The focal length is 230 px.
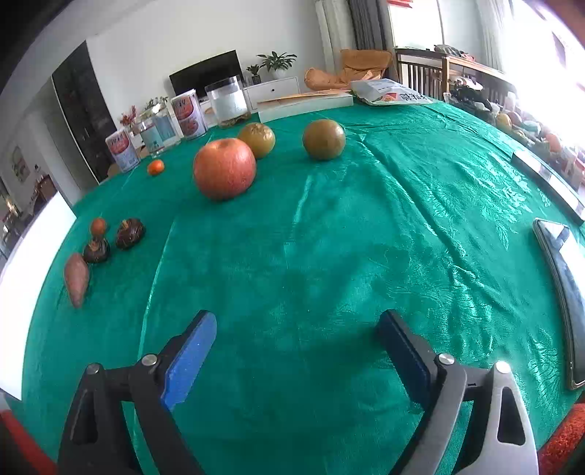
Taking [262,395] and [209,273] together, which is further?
[209,273]

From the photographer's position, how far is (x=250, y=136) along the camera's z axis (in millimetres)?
249

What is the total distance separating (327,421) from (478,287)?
0.122 m

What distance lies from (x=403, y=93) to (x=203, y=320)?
50.6cm

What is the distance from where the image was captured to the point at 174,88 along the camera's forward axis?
6.258 ft

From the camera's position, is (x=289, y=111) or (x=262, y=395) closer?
(x=262, y=395)

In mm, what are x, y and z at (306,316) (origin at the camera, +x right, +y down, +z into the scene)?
(6, 38, 126)

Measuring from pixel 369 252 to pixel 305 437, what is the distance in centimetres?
12.0

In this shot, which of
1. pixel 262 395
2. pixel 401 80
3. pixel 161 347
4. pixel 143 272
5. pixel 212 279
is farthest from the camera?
pixel 401 80

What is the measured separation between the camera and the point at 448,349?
9.3 cm

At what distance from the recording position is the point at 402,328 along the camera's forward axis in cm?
8.8

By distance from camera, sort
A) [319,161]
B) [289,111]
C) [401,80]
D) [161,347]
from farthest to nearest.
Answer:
[401,80] > [289,111] > [319,161] > [161,347]

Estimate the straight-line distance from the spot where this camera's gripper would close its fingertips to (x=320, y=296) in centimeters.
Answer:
1.7

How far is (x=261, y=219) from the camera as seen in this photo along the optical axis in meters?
0.193

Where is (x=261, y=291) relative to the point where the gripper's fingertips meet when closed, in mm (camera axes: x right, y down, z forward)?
(-23, -10, 15)

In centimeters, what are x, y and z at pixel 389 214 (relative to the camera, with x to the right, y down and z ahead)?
(7.4, -2.9, 16.8)

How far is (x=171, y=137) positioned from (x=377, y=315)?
0.571m

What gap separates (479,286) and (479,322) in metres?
0.026

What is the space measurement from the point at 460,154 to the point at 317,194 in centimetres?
21.2

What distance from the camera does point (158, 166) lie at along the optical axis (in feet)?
1.113

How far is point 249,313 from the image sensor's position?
0.134 meters

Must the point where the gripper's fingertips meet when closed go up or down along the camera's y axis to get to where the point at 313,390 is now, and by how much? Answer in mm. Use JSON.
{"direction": "down", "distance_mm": 34}

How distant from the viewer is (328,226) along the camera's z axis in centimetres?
17.1

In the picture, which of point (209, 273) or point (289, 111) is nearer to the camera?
point (209, 273)

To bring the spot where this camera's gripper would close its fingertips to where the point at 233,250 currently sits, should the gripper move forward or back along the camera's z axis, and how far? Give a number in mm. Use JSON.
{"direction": "forward", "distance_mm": 44}

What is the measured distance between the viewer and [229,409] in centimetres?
9.6

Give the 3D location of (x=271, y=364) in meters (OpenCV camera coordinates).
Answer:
(-0.014, 0.061, 0.111)
